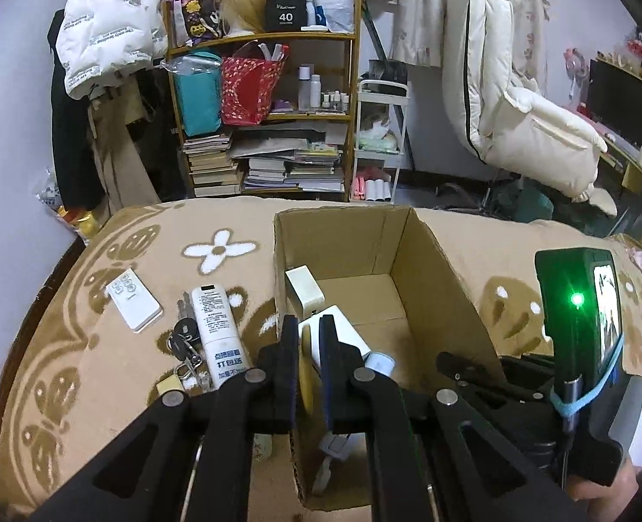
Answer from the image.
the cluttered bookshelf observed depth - 84 cm.
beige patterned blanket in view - Yes.
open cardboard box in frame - Yes.
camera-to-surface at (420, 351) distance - 26 cm.
